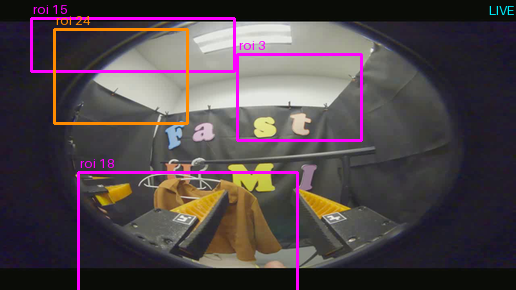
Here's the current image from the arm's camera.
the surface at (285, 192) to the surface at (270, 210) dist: 8.8 inches
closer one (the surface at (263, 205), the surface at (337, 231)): the surface at (337, 231)
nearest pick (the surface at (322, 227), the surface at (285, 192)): the surface at (322, 227)
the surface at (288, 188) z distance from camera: 41.5 inches
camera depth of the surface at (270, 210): 41.0 inches
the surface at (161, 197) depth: 15.0 inches
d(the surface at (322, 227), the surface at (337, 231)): 0.5 inches
